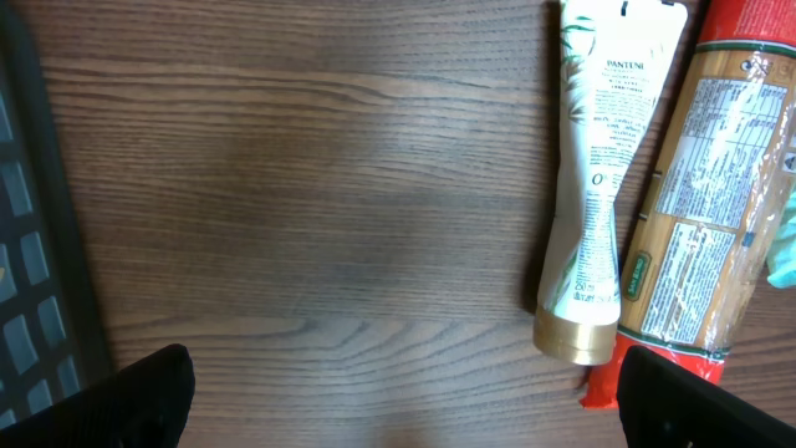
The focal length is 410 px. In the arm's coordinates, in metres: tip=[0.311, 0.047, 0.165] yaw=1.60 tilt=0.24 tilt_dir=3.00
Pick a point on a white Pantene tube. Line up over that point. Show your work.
White Pantene tube: pixel (620, 35)
Spot straight below the gripper: (387, 219)
Offset right in the image: about 0.126 m
Offset up in the image: about 0.109 m
Image right, in the arm's axes = (cos(yaw), sin(yaw)) = (cos(1.60), sin(1.60)) = (-0.029, 1.000)
Image up, in the arm's axes = (-sin(yaw), cos(yaw)) = (-1.000, -0.029)
Move = offset right * image right + offset up * image up = 0.126 * (-0.029, 1.000) + 0.109 * (-1.000, -0.029) = (-0.113, 0.123) m
Goal = tip + move = (0.311, 0.047) + (-0.113, 0.123) = (0.198, 0.170) m
Length of the move = sqrt((-0.113)^2 + 0.123^2) = 0.167 m
Lined up before moving (within 0.02 m)? 0.167 >= 0.02, so no
